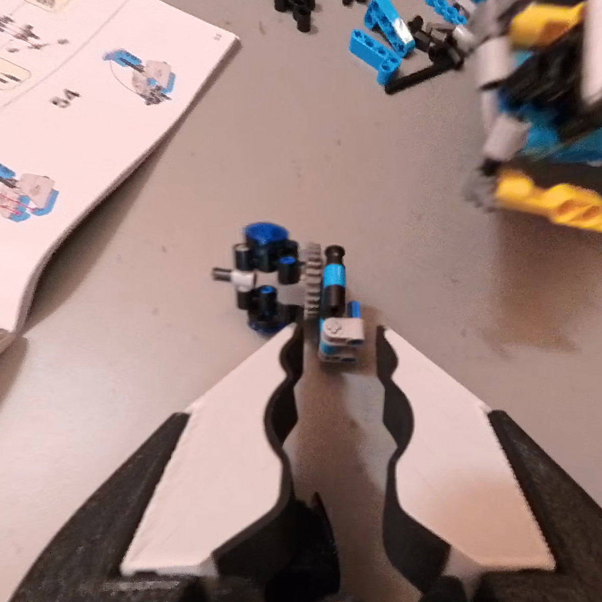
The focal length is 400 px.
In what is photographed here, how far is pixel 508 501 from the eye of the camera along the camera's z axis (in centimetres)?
6.3

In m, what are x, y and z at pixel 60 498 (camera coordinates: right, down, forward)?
(-0.082, 0.069, 0.138)

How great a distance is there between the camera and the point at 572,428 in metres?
0.16

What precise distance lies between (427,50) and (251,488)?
26.5 cm

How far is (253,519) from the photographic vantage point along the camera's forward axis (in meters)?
0.07

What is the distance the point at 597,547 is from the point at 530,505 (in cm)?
1.1

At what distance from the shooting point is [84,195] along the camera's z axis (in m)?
0.18

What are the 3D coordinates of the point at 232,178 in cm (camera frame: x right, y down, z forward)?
(-3.0, -5.4, 20.2)

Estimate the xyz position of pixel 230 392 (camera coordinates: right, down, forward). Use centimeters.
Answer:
(-1.7, 2.4, 10.0)

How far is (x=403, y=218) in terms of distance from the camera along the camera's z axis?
19.9cm

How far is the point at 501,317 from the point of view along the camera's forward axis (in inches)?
7.02

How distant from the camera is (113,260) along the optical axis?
180 millimetres

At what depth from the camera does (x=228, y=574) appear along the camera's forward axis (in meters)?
0.06

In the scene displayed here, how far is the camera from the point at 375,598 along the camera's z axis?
125mm

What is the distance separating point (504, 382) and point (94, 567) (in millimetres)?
161
